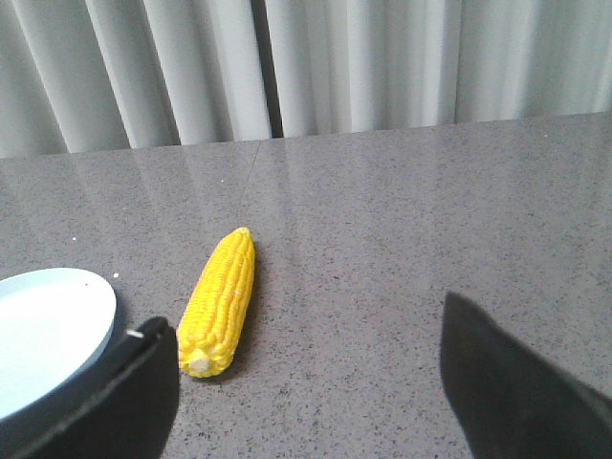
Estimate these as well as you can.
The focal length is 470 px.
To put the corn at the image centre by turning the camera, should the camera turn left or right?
Left
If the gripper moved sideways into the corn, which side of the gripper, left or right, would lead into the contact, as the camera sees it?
Left
